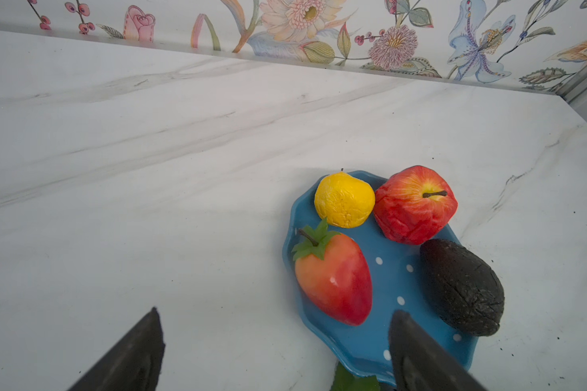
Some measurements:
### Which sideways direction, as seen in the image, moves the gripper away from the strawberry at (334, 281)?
left

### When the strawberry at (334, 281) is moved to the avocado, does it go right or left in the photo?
right

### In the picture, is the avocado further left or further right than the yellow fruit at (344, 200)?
right

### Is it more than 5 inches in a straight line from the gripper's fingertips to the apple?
yes

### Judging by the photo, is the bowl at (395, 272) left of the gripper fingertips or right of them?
right

